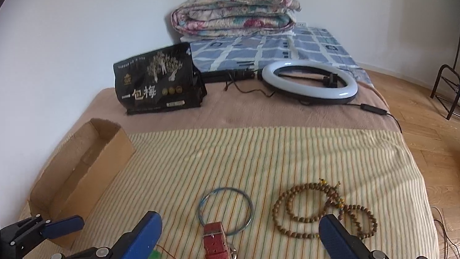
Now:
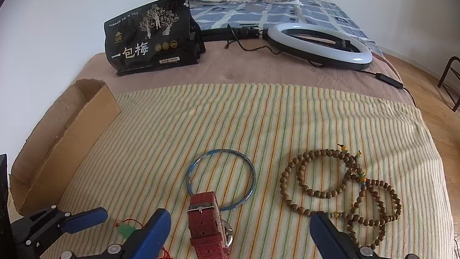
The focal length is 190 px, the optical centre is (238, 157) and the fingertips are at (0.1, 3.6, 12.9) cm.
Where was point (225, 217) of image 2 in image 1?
[230, 240]
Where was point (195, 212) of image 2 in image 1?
[208, 237]
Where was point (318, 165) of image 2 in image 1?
[303, 197]
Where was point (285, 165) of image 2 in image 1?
[276, 199]
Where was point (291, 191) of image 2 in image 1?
[281, 219]
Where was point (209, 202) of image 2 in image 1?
[218, 229]
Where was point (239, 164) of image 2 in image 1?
[240, 199]
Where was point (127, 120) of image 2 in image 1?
[143, 159]
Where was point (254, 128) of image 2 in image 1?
[251, 169]
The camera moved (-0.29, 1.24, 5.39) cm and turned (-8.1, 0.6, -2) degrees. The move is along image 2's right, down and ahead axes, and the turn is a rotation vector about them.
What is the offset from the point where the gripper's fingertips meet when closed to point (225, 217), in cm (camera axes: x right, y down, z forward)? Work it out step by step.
Match in image 1: (230, 240)
Lens distortion: small
Without the rotation = (230, 240) rotated by (8.1, -0.6, 2) degrees = (226, 209)
Parallax in y = 209 - 217 = -8 px, too small to triangulate
Depth by eye ~ 17.2 cm
Right of the camera ~ -1.2 cm
Down from the camera ~ 5.6 cm
Offset = (right, down, depth) - fingertips = (-1.2, 5.6, 17.2) - (0.1, 3.6, 12.9) = (-1.3, 2.0, 4.3) cm
Between the fingers? no
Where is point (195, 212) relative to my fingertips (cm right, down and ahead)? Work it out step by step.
Match in image 1: (208, 237)
Lens distortion: small
Without the rotation = (208, 237) rotated by (8.1, -0.6, 2) degrees = (205, 206)
Parallax in x = 205 - 195 = 10 px
Pixels from centre = 205 - 238 = -33 px
Depth = (focal length * move right - pixels from centre * move ahead) / parallax = (190 * (-0.29) - (-33) * 5.39) / 10 = (-55.1 - (-177.87)) / 10 = 122.77 / 10 = 12.3 cm
Right of the camera ~ -2.9 cm
Down from the camera ~ 3.8 cm
Offset = (right, down, depth) - fingertips = (-2.9, 3.8, 12.3) - (0.1, 3.6, 12.9) = (-3.0, 0.2, -0.6) cm
Between the fingers? maybe
